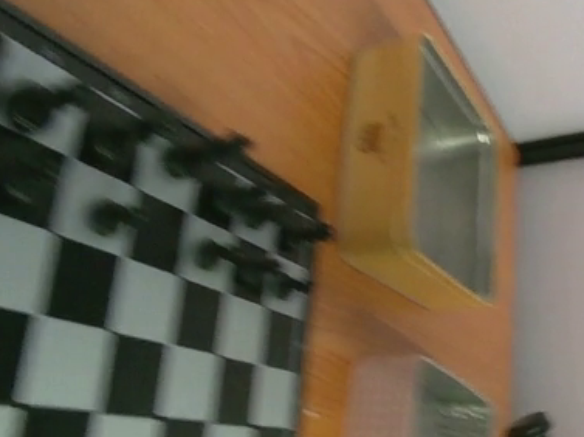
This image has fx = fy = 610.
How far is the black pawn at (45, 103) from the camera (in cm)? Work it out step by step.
Real size ≈ 1.2 cm
Endpoints: (32, 84), (53, 114)
Size in the image = √((53 − 32)² + (114 − 84)²) = 37 px
Distance = focal length × real size / size in the image = 610 × 1.2 / 37 = 19.8 cm
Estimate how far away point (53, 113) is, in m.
0.227
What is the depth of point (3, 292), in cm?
20.9
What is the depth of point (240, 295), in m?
0.316
